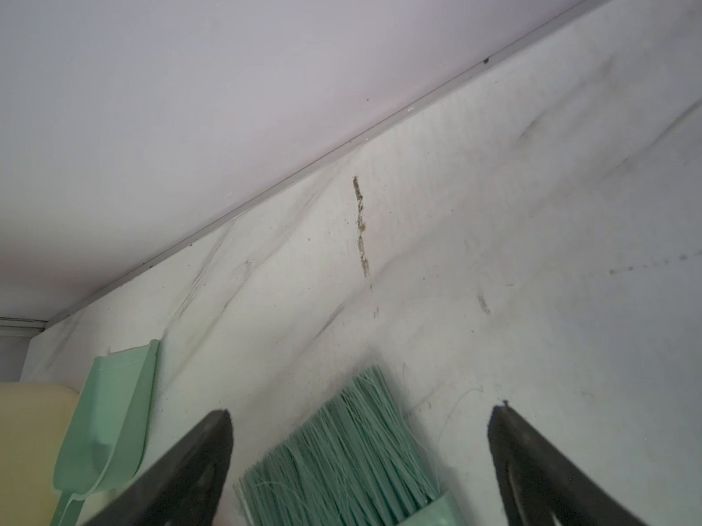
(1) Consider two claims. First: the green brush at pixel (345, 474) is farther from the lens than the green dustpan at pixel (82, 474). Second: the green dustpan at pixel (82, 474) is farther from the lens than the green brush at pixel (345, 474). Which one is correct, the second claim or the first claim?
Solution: The second claim
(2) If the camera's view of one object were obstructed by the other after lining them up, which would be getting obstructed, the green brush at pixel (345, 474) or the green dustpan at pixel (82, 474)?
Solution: The green dustpan
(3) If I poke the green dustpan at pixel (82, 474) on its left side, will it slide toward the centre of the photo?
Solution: Yes
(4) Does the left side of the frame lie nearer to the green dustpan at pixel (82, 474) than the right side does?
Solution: Yes
